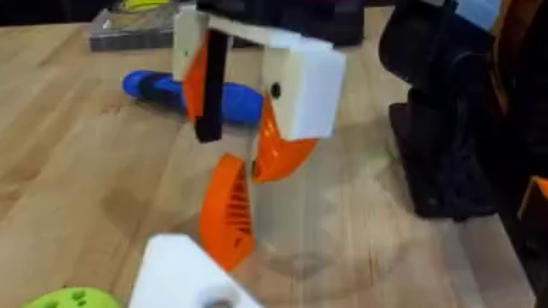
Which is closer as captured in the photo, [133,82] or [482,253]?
[482,253]

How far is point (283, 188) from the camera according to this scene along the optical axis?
19.48 inches

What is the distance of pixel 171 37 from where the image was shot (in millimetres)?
834

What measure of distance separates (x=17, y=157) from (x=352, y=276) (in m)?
0.406

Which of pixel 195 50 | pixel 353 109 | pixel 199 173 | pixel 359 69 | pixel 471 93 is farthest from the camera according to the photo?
pixel 359 69

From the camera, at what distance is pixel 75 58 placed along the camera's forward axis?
32.68 inches

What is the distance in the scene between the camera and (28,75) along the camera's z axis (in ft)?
2.580

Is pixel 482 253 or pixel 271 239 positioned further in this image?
pixel 271 239

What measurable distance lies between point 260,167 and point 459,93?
0.627 feet

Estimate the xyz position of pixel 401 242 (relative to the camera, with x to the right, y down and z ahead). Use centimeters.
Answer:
(10.6, 7.3, 42.0)

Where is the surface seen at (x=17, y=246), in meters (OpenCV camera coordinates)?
(-0.225, 0.081, 0.454)

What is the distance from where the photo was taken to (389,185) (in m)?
0.487

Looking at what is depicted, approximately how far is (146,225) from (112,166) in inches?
4.59

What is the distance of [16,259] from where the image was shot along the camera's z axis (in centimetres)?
44.0

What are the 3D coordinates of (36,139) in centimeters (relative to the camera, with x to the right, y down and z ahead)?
(-28.2, -1.7, 61.7)

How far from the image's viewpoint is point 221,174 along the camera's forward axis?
38.0cm

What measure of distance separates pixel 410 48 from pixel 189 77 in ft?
0.594

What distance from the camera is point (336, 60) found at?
302 mm

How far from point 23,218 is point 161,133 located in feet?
0.584

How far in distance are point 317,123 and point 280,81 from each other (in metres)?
0.034

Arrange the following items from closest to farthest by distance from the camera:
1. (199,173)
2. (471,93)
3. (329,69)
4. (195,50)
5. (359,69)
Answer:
(329,69)
(195,50)
(471,93)
(199,173)
(359,69)

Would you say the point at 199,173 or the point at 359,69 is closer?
the point at 199,173

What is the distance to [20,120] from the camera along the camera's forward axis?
0.660 m
